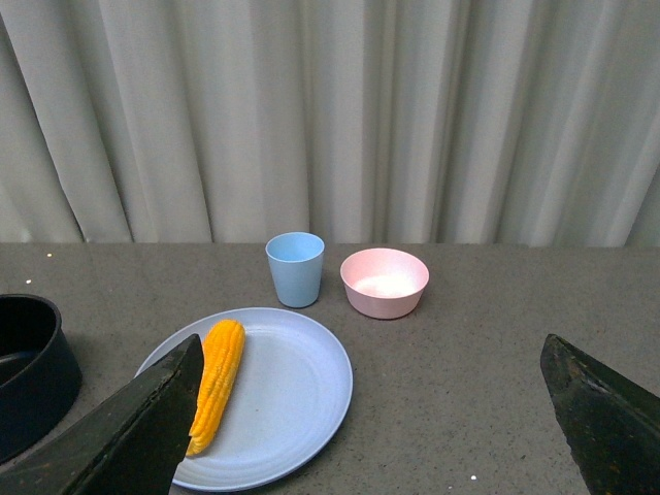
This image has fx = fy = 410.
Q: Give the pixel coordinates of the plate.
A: (289, 392)
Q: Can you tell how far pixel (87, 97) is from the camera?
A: I'd say 23.5 inches.
